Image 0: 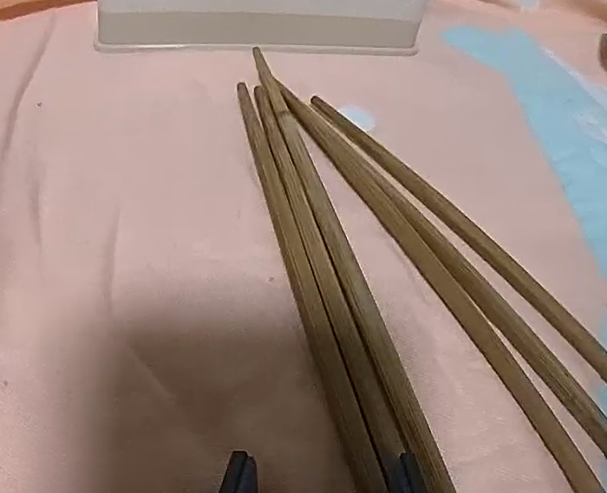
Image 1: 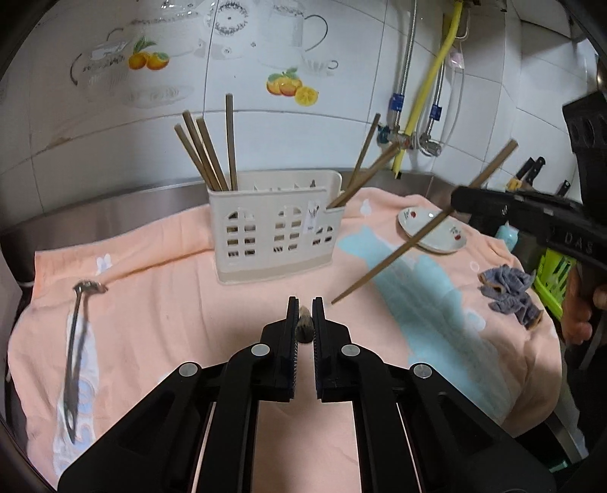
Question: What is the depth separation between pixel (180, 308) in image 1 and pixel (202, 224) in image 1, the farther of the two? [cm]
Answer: 7.9

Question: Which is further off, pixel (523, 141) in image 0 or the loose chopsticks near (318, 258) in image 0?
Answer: pixel (523, 141) in image 0

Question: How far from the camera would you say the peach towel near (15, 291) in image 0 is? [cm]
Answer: 14.8

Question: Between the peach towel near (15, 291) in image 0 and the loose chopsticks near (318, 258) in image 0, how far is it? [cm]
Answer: 9.8

